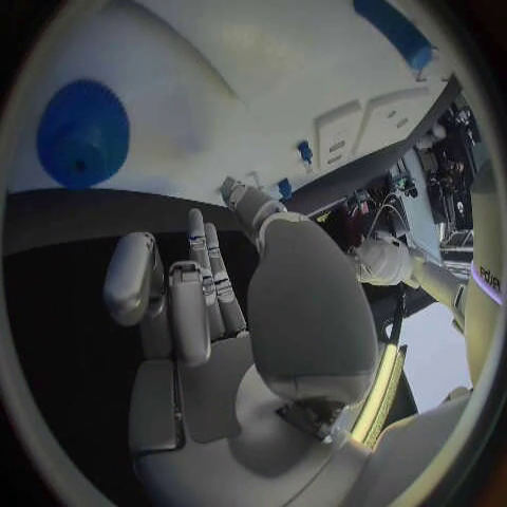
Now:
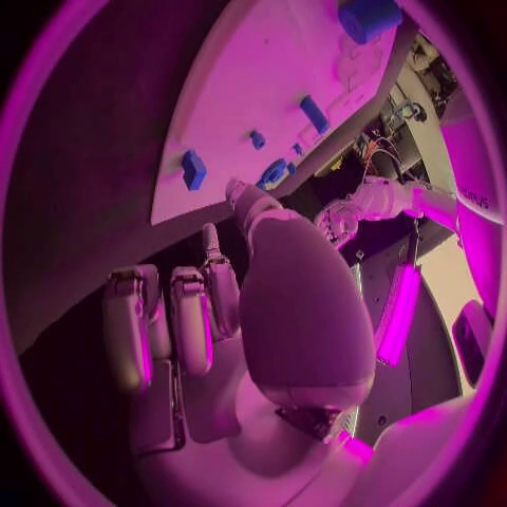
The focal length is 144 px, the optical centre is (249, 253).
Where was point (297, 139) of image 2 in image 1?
[310, 132]
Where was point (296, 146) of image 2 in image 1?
[304, 145]
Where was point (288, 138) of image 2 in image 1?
[300, 111]
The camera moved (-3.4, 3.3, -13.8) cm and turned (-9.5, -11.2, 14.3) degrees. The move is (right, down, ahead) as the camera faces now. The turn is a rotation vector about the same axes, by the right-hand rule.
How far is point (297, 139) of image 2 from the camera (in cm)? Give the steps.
In image 1: (310, 132)
Lens distortion: too large to triangulate
Estimated depth ~ 23.4 cm
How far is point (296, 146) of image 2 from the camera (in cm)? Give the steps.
In image 1: (304, 145)
Lens distortion: too large to triangulate
Estimated depth ~ 25.1 cm
